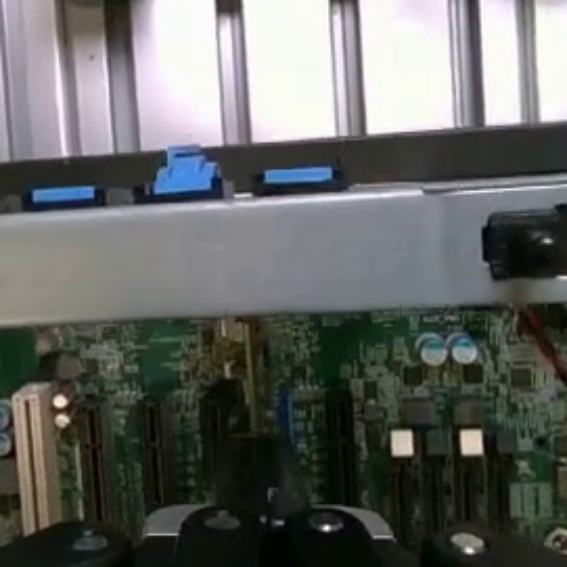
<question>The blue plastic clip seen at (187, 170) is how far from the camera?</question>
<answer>15.4 cm.</answer>
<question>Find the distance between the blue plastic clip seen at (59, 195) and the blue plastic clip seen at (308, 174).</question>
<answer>4.4 cm.</answer>
